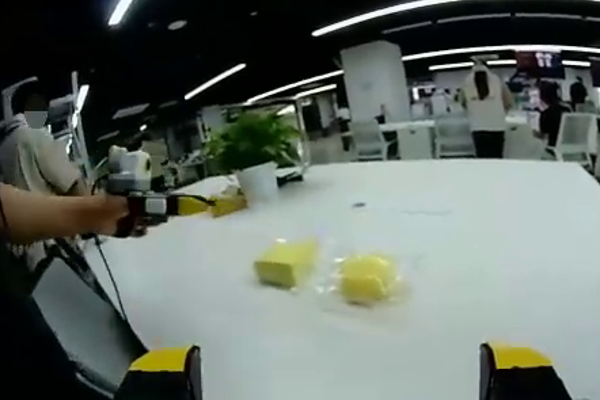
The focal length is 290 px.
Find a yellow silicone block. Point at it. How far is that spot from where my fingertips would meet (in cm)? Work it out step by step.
Where the fingertips would meet: pixel (363, 340), depth ≈ 12.8 cm
Yellow silicone block: pixel (287, 262), depth ≈ 43.6 cm
Ahead = object depth - fingertip depth = 43.6 - 12.8 = 30.8 cm
Right of the fingertips ≈ -9.2 cm
Down from the fingertips ≈ 0.5 cm
Straight-line distance = sqrt(ahead^2 + right^2 + down^2) = sqrt(30.8^2 + (-9.2)^2 + 0.5^2) = 32.1 cm
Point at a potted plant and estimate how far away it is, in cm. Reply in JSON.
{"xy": [257, 145], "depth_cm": 92.3}
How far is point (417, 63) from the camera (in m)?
5.230
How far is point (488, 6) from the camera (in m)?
3.289
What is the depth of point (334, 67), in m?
5.260
